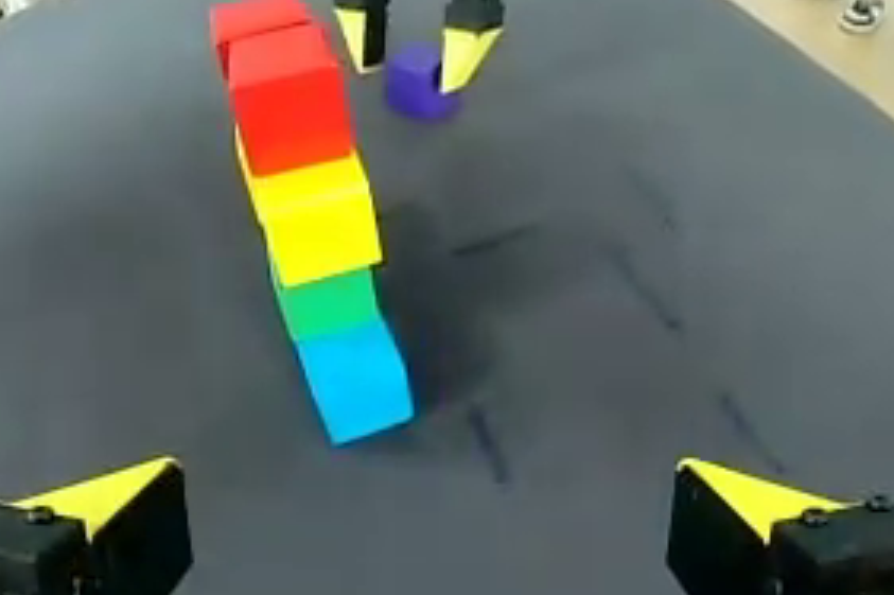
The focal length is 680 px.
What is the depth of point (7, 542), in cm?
6.0
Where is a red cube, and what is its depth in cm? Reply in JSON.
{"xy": [287, 90], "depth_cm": 17.0}
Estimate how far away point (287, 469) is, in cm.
21.4
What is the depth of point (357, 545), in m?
0.193
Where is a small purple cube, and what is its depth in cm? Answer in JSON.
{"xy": [415, 97], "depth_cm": 35.0}
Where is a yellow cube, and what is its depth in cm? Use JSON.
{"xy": [316, 211], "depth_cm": 17.8}
